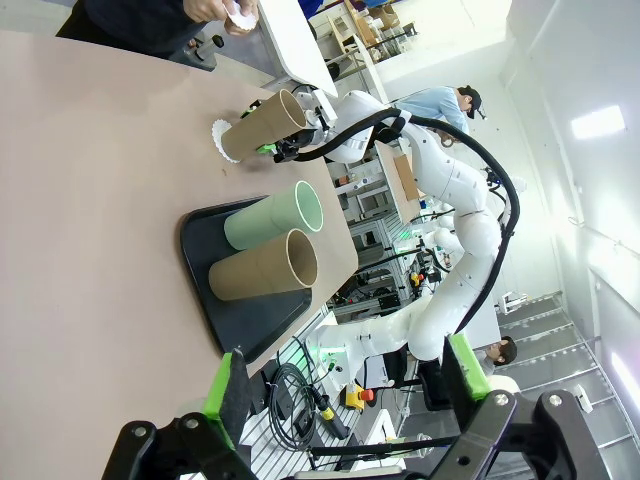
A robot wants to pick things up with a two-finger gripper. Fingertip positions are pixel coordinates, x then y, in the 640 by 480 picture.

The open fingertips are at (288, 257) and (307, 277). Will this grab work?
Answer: Yes

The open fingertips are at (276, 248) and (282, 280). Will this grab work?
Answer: No

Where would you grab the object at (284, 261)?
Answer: [[272, 233], [286, 294]]

